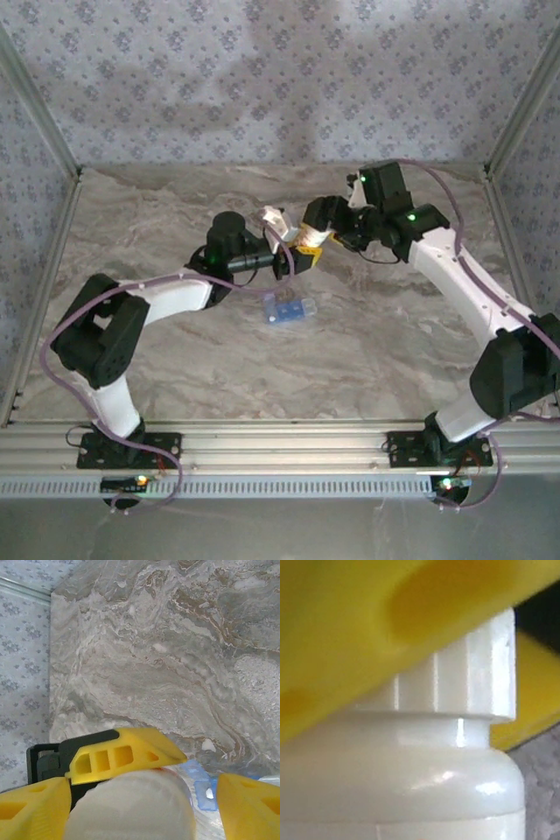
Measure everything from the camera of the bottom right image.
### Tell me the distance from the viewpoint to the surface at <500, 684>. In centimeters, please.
6.2 centimeters

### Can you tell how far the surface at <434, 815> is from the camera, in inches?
2.0 inches

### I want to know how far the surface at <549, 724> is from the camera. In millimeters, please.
116 millimeters

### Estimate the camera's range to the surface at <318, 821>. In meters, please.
0.049 meters

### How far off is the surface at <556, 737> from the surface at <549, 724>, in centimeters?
44.0 centimeters

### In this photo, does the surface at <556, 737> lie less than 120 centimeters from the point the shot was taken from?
Yes

